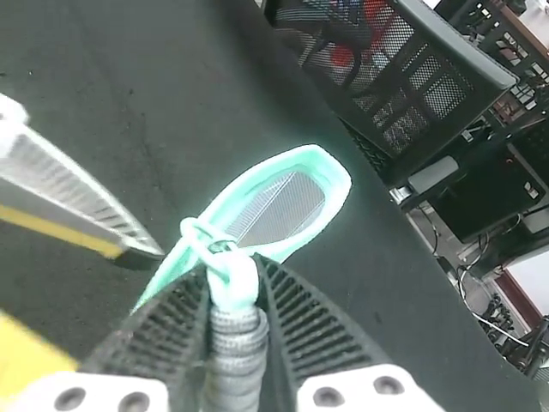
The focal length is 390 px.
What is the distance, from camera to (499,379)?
42.8 cm

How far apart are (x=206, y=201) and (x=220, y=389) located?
29.6cm

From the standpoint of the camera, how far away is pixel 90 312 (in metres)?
0.302

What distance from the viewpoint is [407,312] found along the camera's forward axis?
16.59 inches

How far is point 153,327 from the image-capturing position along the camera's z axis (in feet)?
0.288

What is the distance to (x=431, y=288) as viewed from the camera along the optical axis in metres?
0.451

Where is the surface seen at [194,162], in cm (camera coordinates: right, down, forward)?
(-9.0, -4.6, 40.4)

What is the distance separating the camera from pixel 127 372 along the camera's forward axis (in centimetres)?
7.6

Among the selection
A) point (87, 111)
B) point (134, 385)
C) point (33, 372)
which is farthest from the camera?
point (87, 111)

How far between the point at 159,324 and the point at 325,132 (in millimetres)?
440

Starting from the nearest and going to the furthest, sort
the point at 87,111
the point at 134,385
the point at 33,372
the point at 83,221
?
1. the point at 134,385
2. the point at 83,221
3. the point at 33,372
4. the point at 87,111

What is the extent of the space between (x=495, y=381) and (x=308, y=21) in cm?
55.4

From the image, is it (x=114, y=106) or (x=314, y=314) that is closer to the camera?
(x=314, y=314)

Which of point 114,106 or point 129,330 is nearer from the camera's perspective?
point 129,330

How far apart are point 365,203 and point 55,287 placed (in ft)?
1.096

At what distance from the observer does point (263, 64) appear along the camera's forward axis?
519 millimetres

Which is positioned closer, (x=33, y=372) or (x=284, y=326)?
(x=284, y=326)

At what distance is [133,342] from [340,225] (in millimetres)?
372

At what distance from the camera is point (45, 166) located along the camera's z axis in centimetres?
12.8

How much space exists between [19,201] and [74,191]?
0.64 inches

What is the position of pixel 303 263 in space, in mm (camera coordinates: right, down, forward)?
(24, 59, 398)

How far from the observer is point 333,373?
81 millimetres

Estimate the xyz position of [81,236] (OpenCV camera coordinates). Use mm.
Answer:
(-75, 11, 147)
